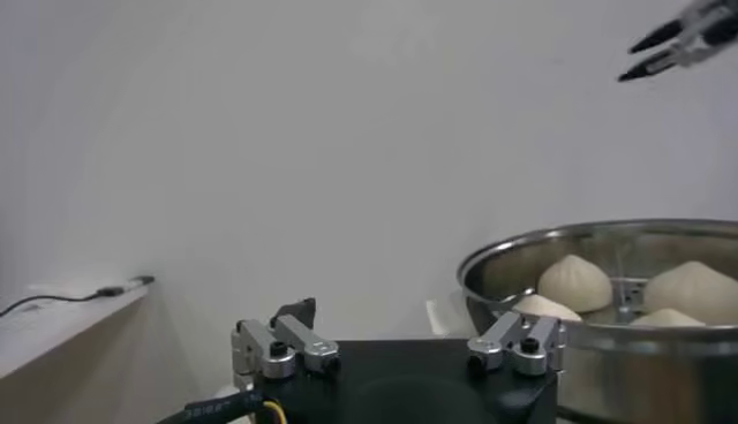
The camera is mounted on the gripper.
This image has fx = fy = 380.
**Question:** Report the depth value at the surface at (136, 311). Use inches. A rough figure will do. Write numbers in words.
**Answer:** twenty-six inches

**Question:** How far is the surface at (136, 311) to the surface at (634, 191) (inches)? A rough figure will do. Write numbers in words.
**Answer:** thirty-six inches

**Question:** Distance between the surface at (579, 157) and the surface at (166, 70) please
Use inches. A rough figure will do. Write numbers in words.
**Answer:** twenty-eight inches

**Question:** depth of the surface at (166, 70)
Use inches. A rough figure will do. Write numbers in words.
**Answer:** twenty-four inches

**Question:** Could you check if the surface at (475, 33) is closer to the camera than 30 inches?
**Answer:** yes

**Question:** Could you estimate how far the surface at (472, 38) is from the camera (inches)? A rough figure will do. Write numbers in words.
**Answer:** twenty-five inches

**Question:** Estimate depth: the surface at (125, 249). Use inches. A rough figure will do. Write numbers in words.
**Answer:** twenty-six inches

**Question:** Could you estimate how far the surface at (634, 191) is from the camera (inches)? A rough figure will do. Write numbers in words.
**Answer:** twenty-seven inches

